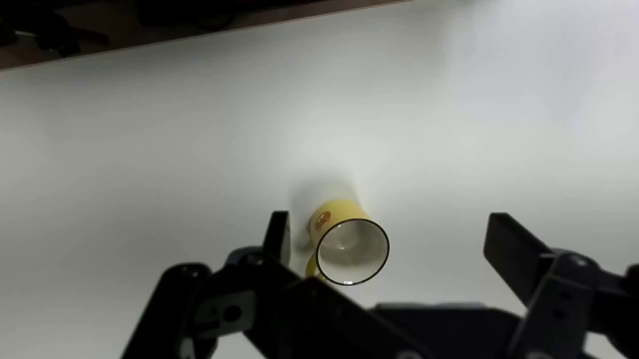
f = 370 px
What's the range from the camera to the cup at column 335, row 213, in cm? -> It's roughly 47.5 cm from the lens.
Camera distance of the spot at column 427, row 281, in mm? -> I'd say 612 mm.
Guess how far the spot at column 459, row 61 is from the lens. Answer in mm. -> Maybe 500 mm.
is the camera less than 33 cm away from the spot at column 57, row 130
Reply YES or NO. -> NO
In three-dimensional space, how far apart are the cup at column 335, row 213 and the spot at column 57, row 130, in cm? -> Close to 35.0 cm.
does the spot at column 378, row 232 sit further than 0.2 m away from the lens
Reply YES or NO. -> YES
